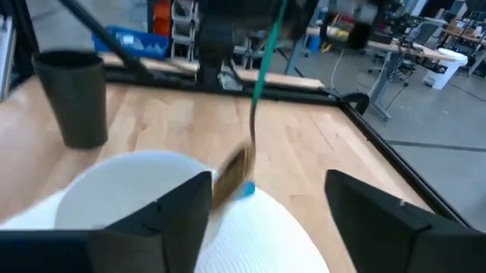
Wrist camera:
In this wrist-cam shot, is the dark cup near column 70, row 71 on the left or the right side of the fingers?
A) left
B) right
A) left
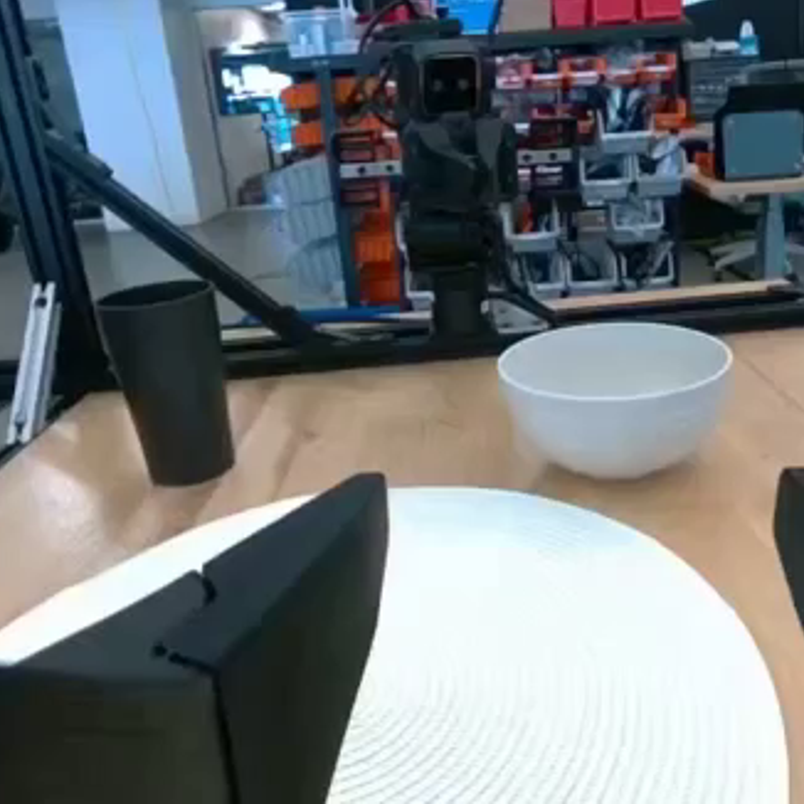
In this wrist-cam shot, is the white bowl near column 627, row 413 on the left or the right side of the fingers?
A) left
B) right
B) right
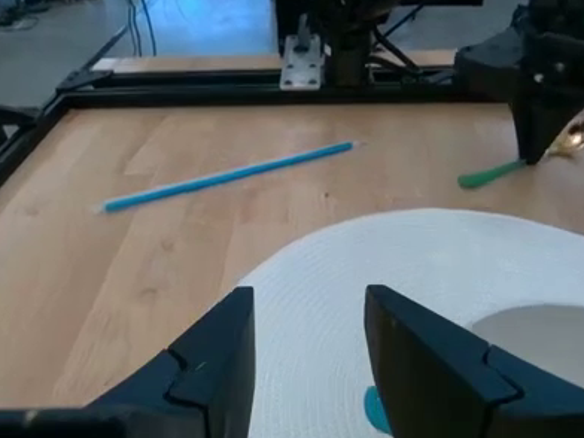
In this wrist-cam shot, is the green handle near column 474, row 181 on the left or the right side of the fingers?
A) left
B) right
B) right
